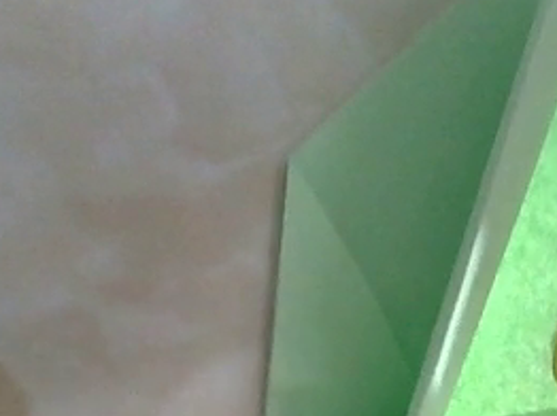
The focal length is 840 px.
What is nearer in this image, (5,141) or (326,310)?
(5,141)

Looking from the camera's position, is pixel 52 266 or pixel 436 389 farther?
pixel 436 389

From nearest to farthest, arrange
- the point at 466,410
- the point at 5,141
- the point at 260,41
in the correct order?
the point at 5,141 < the point at 260,41 < the point at 466,410

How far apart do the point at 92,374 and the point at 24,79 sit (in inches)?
1.54

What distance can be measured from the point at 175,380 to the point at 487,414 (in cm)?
6.7

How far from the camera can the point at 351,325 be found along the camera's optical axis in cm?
14.5

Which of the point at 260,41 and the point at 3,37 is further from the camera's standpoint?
the point at 260,41

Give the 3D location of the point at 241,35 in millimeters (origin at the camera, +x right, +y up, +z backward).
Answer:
(-5, 26, -135)

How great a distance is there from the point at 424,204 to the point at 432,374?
3.2 cm

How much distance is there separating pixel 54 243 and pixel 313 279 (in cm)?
4.3

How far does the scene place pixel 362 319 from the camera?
146 mm

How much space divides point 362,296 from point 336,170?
0.073 ft

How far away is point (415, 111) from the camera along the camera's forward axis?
15.6 cm

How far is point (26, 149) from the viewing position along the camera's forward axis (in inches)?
4.51

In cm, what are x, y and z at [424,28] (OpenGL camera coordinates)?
(2.7, 3.3, -15.8)

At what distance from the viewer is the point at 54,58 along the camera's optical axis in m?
0.117

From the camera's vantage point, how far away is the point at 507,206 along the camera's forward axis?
0.170m

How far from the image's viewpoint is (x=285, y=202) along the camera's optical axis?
138mm

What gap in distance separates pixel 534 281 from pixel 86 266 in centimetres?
9.7

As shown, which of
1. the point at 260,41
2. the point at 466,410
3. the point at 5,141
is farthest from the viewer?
the point at 466,410

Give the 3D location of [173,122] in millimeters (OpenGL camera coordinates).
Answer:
(-15, 12, -127)

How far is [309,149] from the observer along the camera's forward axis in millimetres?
141

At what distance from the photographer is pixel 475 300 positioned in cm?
16.3
